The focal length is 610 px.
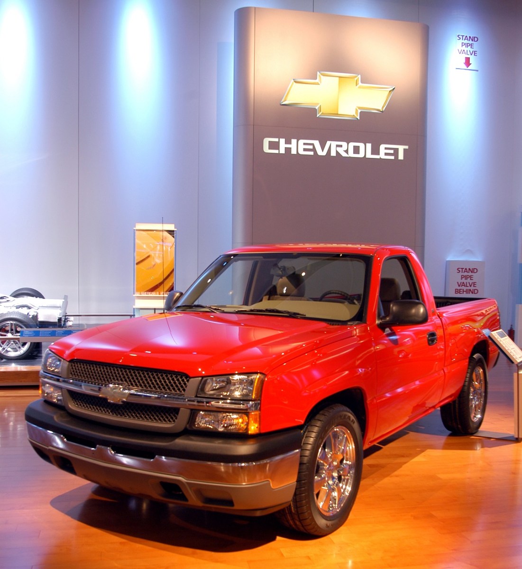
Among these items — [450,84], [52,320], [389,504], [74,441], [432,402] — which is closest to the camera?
[74,441]

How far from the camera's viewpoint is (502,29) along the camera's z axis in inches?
474

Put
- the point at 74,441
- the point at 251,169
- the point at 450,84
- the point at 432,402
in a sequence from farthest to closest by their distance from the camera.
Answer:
the point at 450,84 → the point at 251,169 → the point at 432,402 → the point at 74,441

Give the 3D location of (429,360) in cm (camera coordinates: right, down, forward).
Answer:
(122, 55, 442)

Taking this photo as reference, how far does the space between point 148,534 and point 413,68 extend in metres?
9.06

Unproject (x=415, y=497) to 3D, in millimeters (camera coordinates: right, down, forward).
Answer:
(1011, 1399, 4008)

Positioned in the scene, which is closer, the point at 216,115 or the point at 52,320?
the point at 52,320

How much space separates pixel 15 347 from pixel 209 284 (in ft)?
13.2

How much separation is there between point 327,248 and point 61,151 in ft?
23.8

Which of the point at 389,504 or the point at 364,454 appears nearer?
the point at 389,504

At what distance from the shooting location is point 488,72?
11984 mm

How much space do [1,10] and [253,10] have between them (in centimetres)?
415

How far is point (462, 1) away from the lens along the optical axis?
38.7ft

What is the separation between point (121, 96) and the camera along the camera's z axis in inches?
407

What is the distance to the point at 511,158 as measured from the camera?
39.8 ft

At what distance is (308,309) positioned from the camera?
12.8ft

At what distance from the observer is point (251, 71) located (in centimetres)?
959

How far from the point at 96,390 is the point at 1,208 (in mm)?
7879

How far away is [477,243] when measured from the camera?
11.9 meters

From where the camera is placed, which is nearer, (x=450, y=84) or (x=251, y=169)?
(x=251, y=169)

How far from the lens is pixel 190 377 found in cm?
288

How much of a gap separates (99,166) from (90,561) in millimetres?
8138

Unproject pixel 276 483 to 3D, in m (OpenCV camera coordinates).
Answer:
(0.07, 0.92, 2.84)
